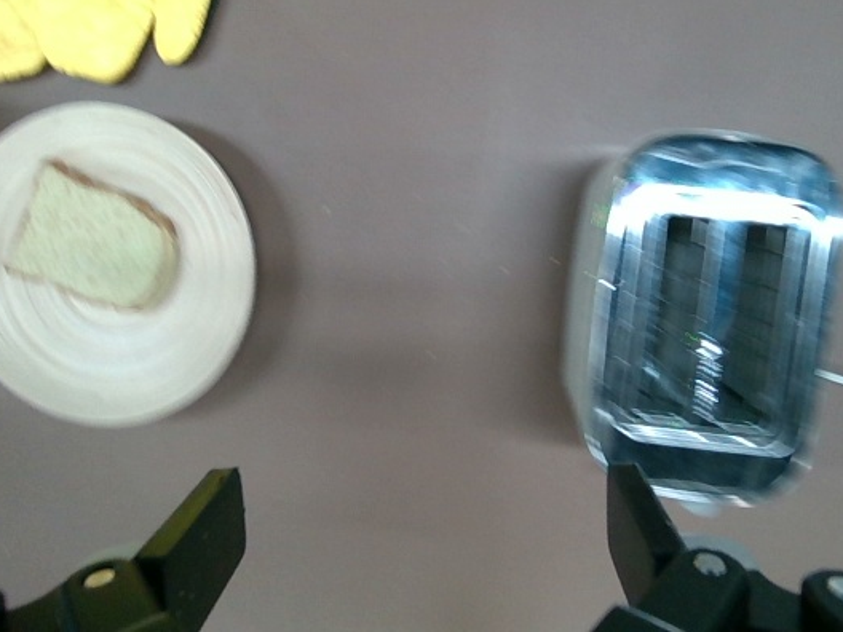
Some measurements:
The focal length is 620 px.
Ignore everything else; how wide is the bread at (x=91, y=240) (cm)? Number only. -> 15.0
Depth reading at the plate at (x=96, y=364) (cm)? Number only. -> 60.6
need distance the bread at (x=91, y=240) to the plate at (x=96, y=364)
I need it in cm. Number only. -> 12.4
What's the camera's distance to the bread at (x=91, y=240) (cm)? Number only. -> 58.8
